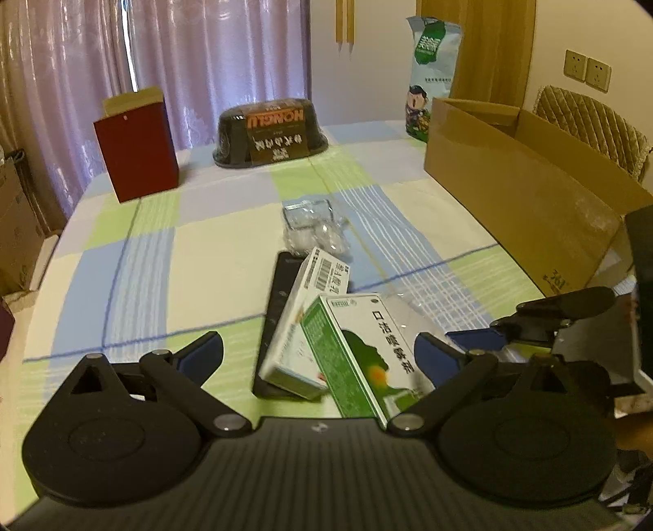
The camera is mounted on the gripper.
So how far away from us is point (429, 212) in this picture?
That's 0.379m.
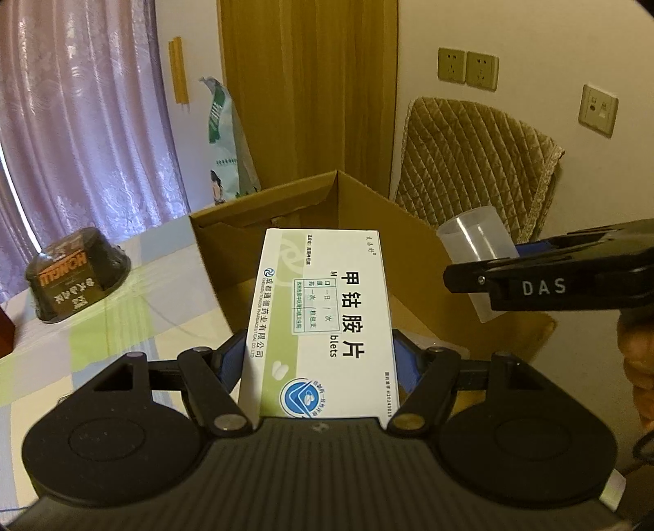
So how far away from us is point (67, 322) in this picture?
That's 0.353m.
